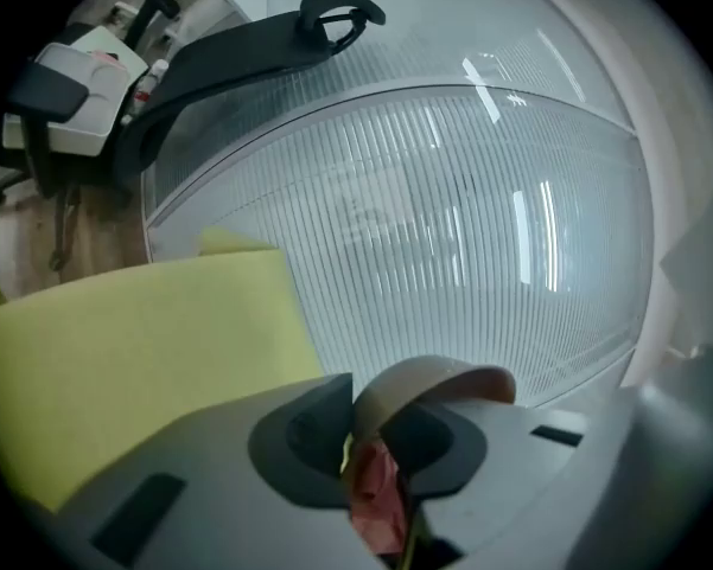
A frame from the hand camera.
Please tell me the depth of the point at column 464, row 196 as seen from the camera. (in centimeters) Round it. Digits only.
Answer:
36
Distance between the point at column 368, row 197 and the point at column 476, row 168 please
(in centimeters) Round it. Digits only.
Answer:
27
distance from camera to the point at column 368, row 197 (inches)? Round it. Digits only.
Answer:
16
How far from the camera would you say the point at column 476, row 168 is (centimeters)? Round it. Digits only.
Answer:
33
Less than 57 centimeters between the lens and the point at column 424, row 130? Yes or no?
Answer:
Yes.
